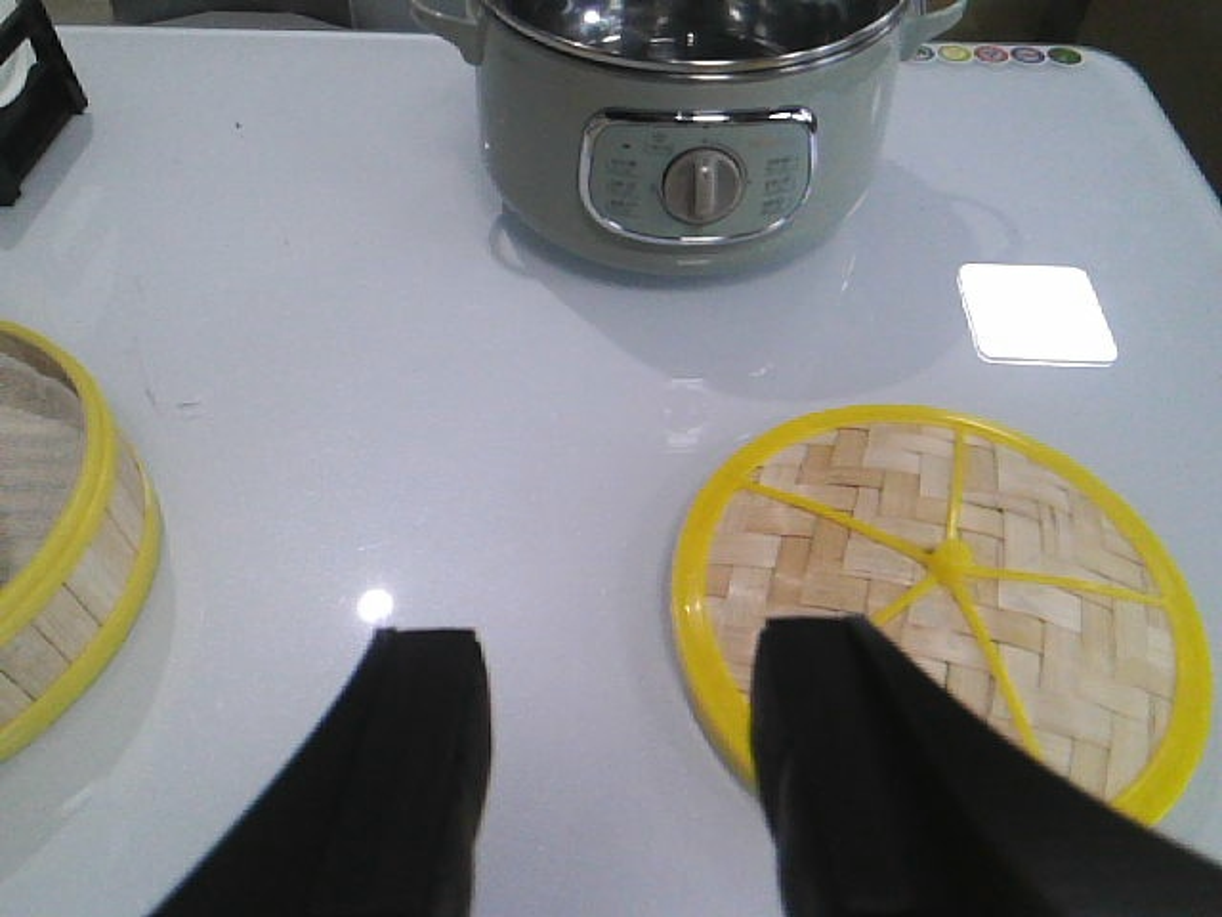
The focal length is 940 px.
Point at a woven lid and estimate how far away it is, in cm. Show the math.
Position in the image: (927, 520)
Edges: (676, 575), (1202, 632)
Apparent size = √((1202 − 676)² + (632 − 575)²) = 529 px
True size ≈ 21.8 cm
Distance = focal length × true size / apparent size = 940 × 21.8 / 529 = 38.7 cm
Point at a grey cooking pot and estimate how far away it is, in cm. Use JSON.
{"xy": [680, 134], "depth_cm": 46.0}
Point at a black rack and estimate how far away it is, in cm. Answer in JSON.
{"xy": [35, 115], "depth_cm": 63.3}
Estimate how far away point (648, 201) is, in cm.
48.7
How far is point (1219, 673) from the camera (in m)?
0.41
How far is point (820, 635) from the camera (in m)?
0.10
